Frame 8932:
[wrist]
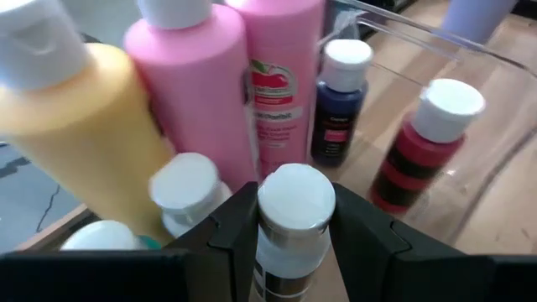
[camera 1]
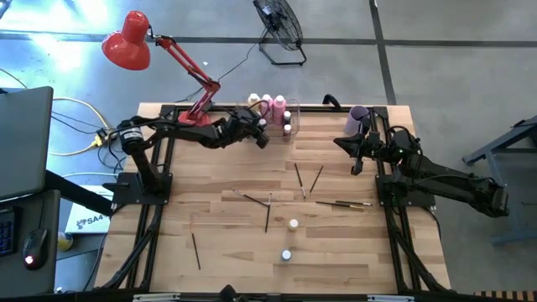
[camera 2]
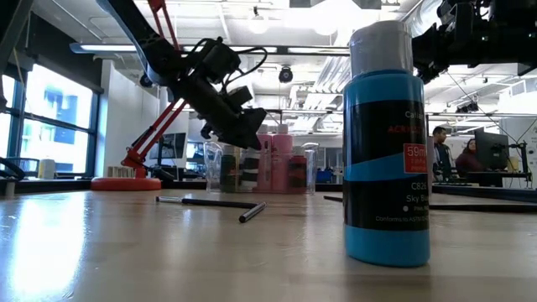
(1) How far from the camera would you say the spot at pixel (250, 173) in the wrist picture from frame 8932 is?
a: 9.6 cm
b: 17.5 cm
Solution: b: 17.5 cm
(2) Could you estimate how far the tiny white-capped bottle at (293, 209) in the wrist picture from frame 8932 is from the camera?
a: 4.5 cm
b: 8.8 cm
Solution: b: 8.8 cm
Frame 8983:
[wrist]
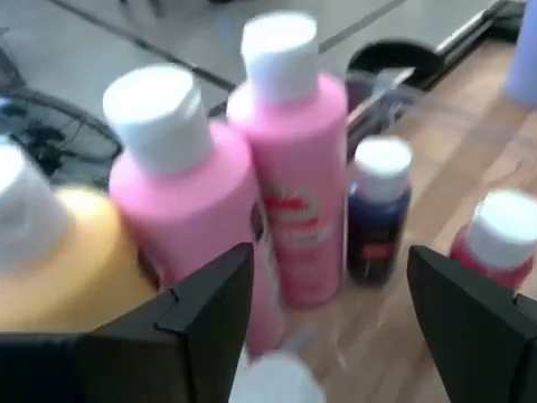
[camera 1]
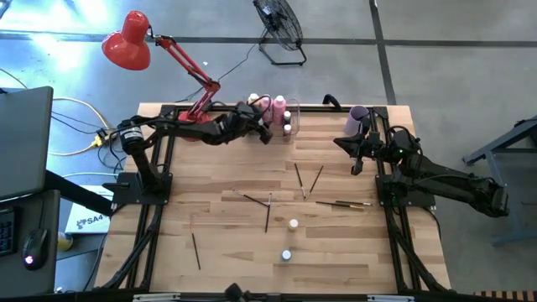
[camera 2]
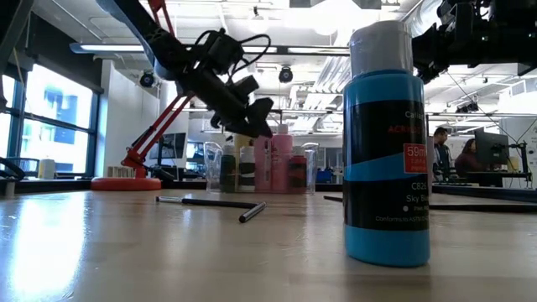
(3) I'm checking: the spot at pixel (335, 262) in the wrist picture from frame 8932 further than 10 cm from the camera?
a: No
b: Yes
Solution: b: Yes
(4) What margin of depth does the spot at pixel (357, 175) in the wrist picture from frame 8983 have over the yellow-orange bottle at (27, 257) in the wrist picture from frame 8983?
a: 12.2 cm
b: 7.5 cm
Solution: b: 7.5 cm
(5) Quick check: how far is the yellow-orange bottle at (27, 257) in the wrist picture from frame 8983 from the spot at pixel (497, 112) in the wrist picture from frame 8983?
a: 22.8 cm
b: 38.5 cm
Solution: b: 38.5 cm
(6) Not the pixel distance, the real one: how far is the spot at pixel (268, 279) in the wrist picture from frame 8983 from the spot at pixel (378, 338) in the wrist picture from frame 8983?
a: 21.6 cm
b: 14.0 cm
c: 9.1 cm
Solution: c: 9.1 cm
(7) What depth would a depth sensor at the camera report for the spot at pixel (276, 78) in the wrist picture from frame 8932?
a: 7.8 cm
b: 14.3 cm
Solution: b: 14.3 cm
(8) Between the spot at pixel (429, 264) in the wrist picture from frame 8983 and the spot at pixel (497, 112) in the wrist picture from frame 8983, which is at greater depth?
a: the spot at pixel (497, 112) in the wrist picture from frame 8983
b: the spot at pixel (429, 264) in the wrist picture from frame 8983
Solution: a: the spot at pixel (497, 112) in the wrist picture from frame 8983
